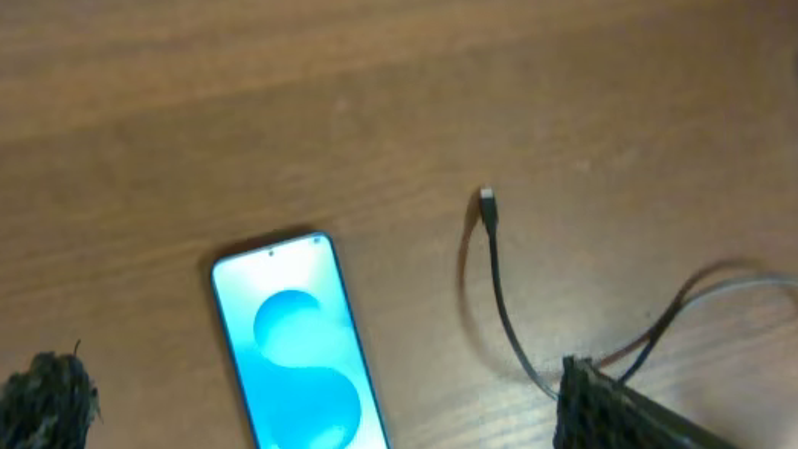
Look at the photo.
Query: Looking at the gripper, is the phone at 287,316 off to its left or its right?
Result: left
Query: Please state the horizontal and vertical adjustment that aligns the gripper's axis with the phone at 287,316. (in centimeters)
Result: 2.7 to the left, 11.4 down
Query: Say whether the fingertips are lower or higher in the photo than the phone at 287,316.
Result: lower
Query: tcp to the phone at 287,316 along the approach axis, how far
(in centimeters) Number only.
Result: 16.7
